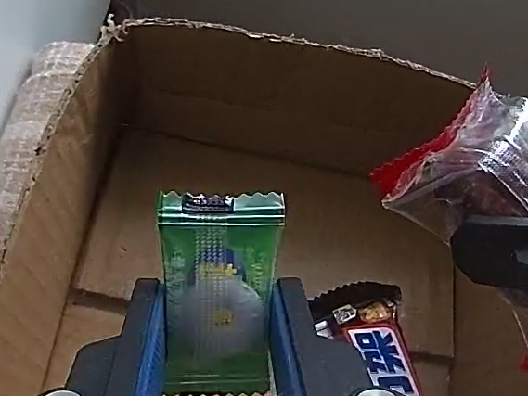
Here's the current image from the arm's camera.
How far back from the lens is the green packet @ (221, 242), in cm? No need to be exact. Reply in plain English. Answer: Looking through the camera, the green packet @ (221, 242) is about 11 cm away.
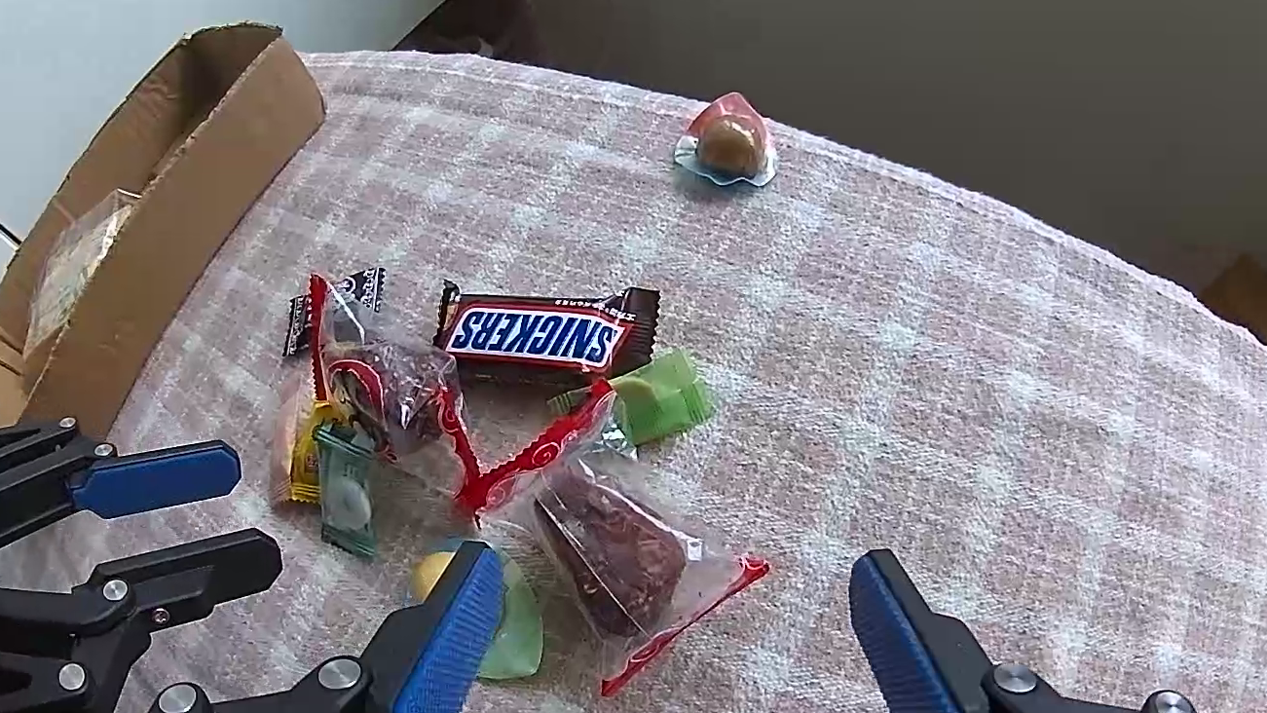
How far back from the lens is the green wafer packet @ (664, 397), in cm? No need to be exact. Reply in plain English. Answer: Looking through the camera, the green wafer packet @ (664, 397) is about 18 cm away.
